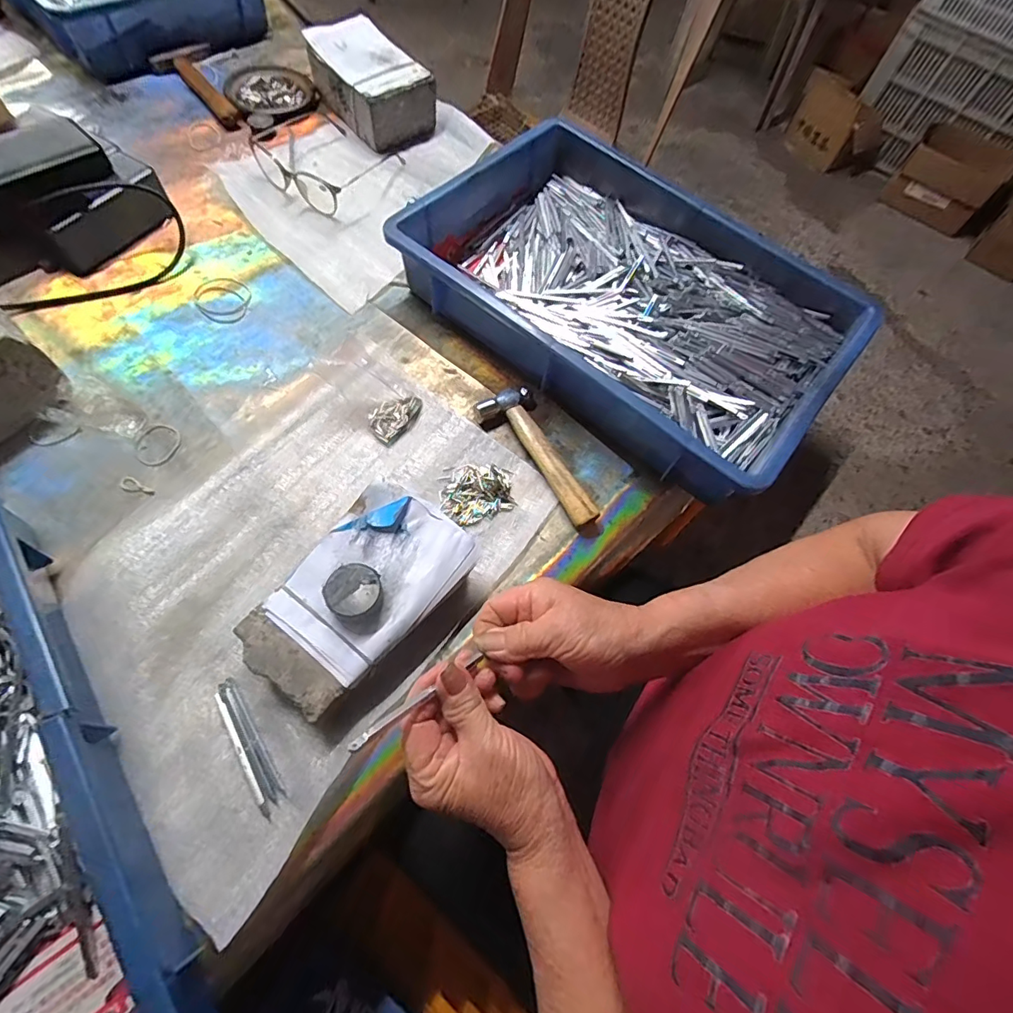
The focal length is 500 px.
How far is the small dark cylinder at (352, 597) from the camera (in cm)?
35.4
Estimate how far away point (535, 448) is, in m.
0.465
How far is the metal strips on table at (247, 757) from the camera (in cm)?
35.2
